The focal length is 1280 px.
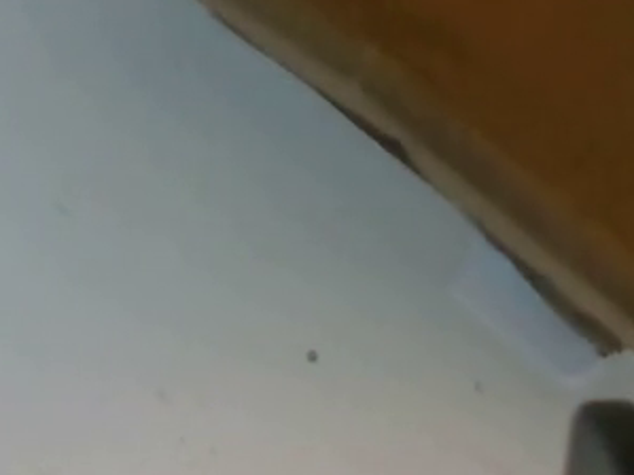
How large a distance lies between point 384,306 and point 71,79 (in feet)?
0.43

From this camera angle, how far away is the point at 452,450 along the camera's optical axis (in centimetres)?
36.5

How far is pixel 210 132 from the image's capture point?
410mm

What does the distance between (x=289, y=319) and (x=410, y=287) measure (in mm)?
37

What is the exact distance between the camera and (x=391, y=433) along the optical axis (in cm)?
37.0

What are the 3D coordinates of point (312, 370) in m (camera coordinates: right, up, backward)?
(-0.001, -0.039, -0.379)

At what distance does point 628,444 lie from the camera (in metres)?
0.11

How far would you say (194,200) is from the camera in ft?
1.32

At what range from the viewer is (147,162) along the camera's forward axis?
16.15 inches

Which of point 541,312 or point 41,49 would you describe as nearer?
point 541,312

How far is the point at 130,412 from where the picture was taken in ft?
1.26

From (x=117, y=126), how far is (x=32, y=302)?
6.5 cm

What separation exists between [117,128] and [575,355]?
16.0 cm

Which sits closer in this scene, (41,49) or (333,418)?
(333,418)

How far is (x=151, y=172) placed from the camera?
409 millimetres

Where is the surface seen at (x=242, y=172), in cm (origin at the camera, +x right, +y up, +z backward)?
(-2.3, 2.1, -40.4)

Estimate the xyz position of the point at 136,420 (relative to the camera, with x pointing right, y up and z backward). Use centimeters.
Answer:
(-5.4, -5.6, -38.2)

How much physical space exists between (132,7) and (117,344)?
118mm

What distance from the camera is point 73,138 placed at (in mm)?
417

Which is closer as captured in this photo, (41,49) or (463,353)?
(463,353)

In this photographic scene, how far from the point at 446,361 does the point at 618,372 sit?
4.6 cm
